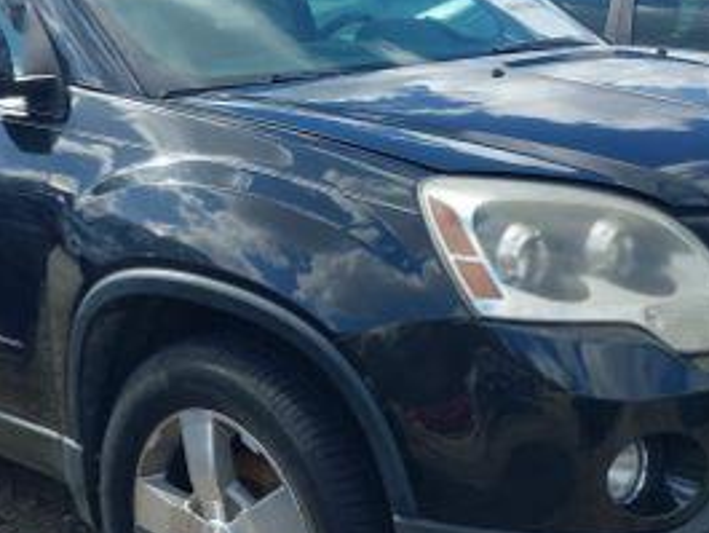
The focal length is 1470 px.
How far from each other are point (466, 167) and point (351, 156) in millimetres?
244

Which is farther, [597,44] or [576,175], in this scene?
[597,44]

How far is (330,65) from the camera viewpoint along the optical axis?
3.60m

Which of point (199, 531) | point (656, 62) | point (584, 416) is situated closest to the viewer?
point (584, 416)

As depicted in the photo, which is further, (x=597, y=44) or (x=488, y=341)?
(x=597, y=44)

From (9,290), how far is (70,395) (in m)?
0.32

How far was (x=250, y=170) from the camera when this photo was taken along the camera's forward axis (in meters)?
2.99

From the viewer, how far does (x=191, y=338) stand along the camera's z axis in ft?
10.3

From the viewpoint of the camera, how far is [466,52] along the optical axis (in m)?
3.90

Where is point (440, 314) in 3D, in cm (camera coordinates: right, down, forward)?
(15, 9, 266)

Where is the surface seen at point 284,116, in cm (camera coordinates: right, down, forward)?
(-15, -32, 311)

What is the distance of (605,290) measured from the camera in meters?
2.66

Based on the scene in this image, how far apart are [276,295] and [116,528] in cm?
83

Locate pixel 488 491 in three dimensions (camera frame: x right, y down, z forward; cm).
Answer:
(24, 40, 264)

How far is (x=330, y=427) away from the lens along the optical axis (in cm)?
285

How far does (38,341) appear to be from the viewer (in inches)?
138

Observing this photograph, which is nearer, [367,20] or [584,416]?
[584,416]

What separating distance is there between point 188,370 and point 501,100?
0.90 m

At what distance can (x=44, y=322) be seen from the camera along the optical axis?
3456 millimetres

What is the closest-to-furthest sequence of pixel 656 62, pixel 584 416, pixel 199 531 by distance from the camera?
pixel 584 416 < pixel 199 531 < pixel 656 62

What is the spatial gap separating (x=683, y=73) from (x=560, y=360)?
134 cm

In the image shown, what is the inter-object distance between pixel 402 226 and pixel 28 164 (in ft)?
3.68

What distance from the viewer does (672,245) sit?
8.87 feet
